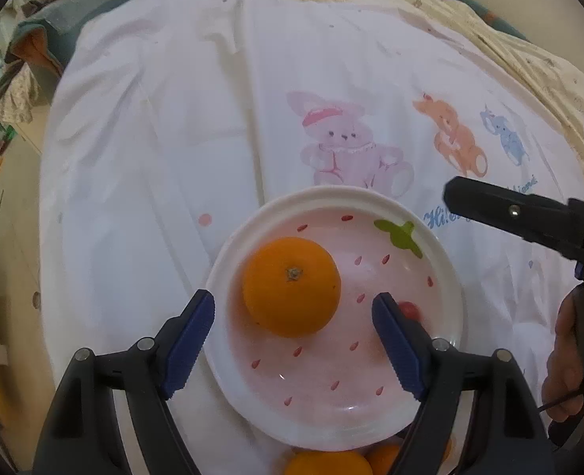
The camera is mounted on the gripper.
Please tell me the depth of the surface at (279,234) as seen from the camera. Answer in a sentence. -> Looking through the camera, the surface at (279,234) is about 18.0 cm away.
Work out how far the pink rabbit at (343,143) is from the camera's viewpoint. Answer in a sentence. -> From the viewpoint of this photo, the pink rabbit at (343,143) is 22.8 cm away.
which is nearer, the surface at (426,372) or the orange bear at (454,139)
Answer in a sentence. -> From the camera's viewpoint, the closer of the surface at (426,372) and the orange bear at (454,139) is the surface at (426,372).
Please tell me the depth of the surface at (115,302) as seen from the camera. Answer in a sentence. -> Along the camera's viewing axis, the surface at (115,302) is 13.7 cm out.
quick q: the surface at (123,187) farther from cam than the surface at (224,431)? True or false? -> True.
